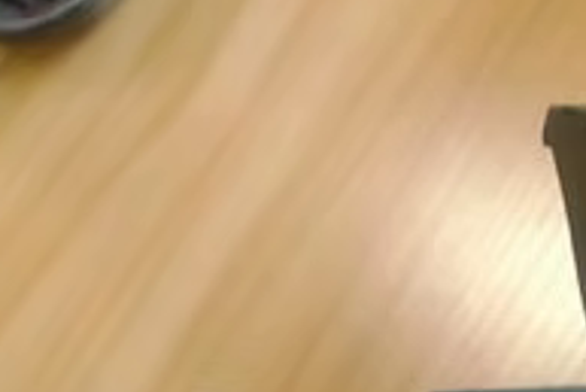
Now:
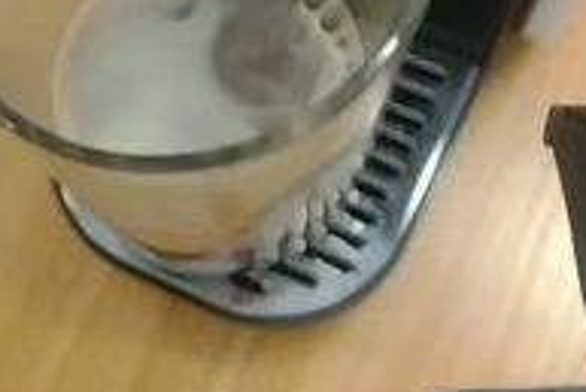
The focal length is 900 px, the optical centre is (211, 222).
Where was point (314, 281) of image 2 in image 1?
[25, 5]
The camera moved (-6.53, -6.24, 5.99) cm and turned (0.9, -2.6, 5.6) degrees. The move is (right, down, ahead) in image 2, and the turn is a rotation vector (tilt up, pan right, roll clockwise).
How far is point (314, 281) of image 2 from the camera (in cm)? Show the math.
Match in image 1: (25, 5)
Lens distortion: small
With the camera's turn undone = (25, 5) rotated by (-0.9, 2.6, -5.6) degrees = (48, 39)
Shift in x = 48 − 314 = -266 px
Pixels from centre = 48 − 211 = -163 px
Depth = (focal length × move right − pixels from centre × move ahead) ÷ shift = (900 × (-6.53) − (-163) × 5.99) ÷ (-266) = (-5877 − (-976.37)) ÷ (-266) = -4900.63 ÷ (-266) = 18.4 cm
